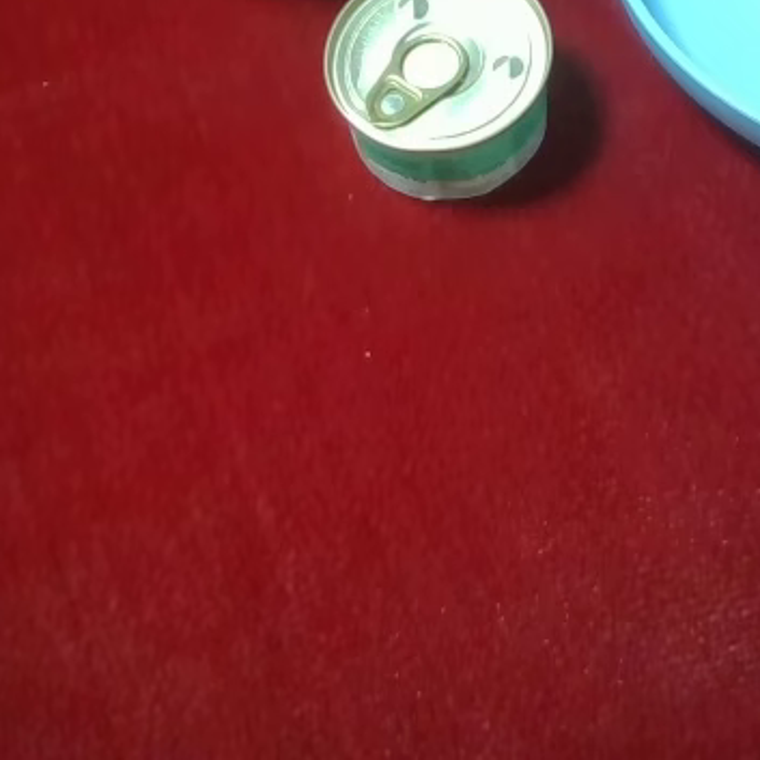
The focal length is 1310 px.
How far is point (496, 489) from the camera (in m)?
0.364
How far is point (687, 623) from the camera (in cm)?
33.7
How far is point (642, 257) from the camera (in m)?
0.391
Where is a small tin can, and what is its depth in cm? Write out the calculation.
Position in the image: (442, 50)
Edges: (328, 79), (545, 79)
Size in pixels = 545 - 328 = 217 px
Real size: about 6.4 cm
Distance = focal length * real size / size in pixels = 1310 * 6.4 / 217 = 38.6 cm
